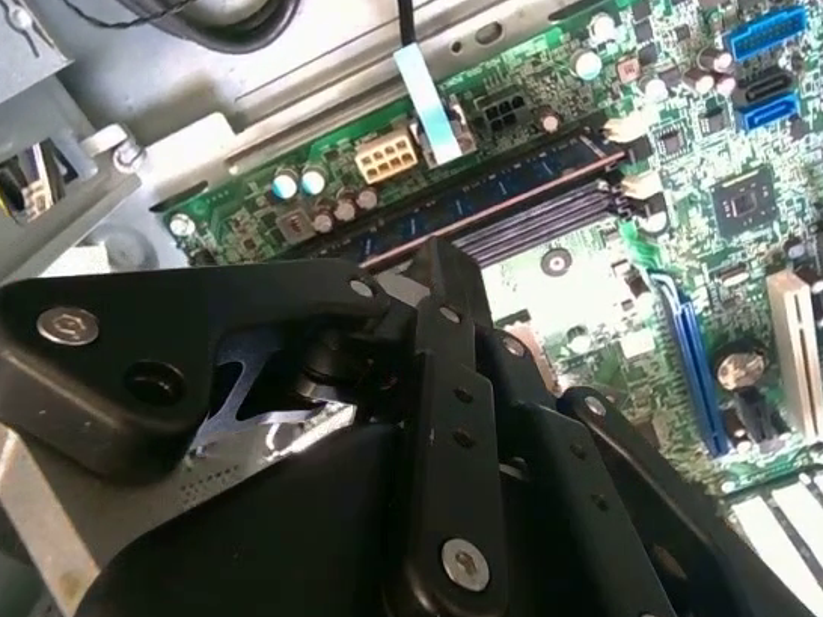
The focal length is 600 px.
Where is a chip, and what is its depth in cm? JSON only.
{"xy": [745, 202], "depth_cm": 21.9}
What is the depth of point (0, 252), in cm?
14.3
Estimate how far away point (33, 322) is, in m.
0.068
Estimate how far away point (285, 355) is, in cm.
10.2
